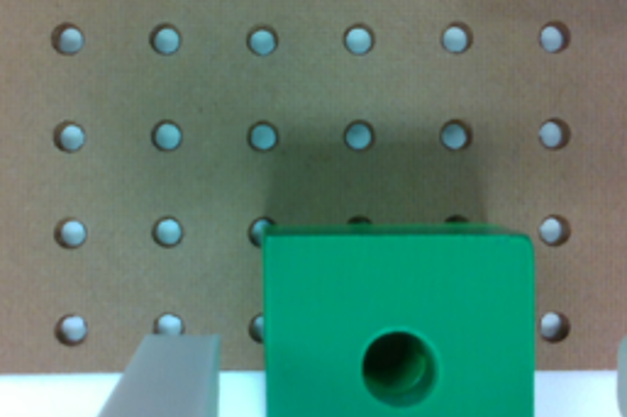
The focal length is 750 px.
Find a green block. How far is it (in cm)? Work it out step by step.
Pixel: (401, 327)
Endpoints: (267, 340), (533, 340)
Size in the image = 533 - 267 = 266 px
True size ~ 5.7 cm
Depth = focal length * true size / size in the image = 750 * 5.7 / 266 = 16.1 cm
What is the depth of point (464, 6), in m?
0.191
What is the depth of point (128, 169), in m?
0.191
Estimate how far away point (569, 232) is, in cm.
19.3
